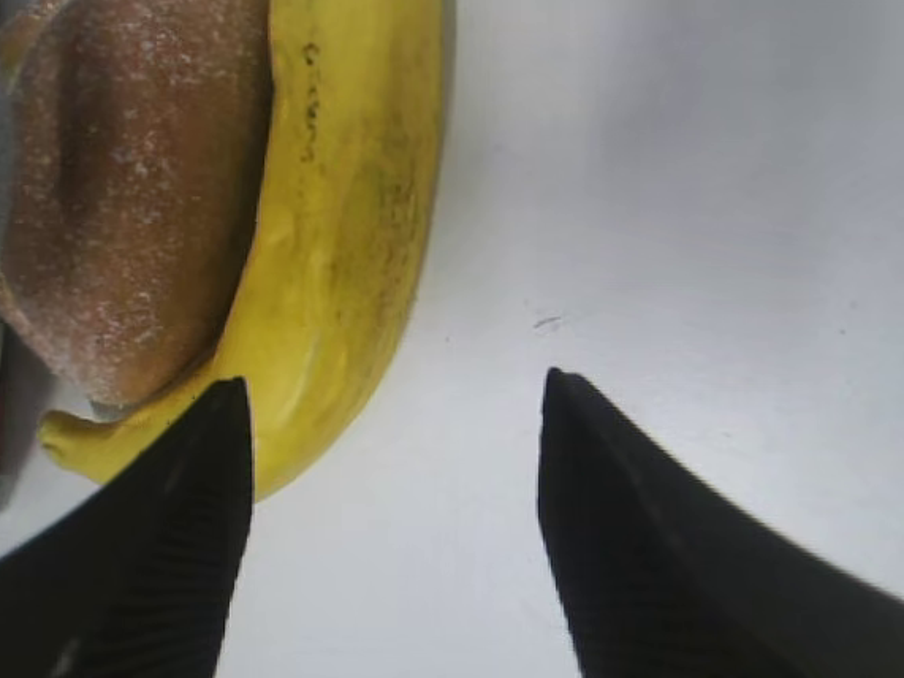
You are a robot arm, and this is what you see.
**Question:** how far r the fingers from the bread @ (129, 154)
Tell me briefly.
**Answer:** Around 0.077m to the bread @ (129, 154).

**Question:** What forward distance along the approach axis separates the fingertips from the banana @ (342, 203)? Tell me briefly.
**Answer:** Approx. 0.052m.

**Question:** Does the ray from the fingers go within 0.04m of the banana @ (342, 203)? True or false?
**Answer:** true

